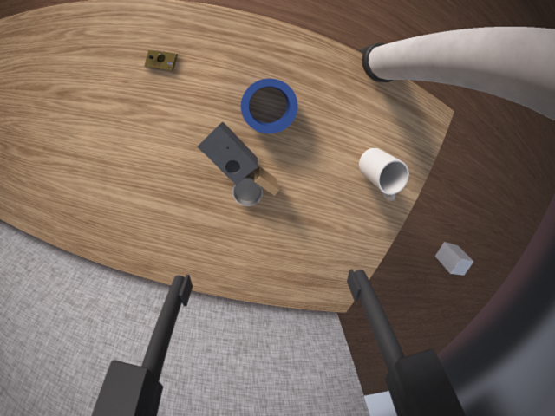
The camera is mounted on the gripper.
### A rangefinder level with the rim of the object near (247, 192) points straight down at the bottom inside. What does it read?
1.5 centimetres

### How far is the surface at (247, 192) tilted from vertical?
90°

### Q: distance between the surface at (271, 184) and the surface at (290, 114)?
13.9 centimetres

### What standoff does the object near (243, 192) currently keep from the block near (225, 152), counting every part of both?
0.7 centimetres

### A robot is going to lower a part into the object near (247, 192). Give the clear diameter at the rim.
6.1 centimetres

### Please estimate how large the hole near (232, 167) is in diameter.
2.8 centimetres

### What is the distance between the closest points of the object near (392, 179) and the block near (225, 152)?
23.5 centimetres

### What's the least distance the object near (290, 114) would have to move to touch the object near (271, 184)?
8.0 centimetres

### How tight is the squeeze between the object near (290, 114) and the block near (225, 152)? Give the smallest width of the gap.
3.8 centimetres

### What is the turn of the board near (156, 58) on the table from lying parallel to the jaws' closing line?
18°

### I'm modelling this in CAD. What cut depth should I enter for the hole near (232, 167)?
1.1 centimetres

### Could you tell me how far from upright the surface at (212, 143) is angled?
90°

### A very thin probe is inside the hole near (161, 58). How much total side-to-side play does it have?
1.9 centimetres

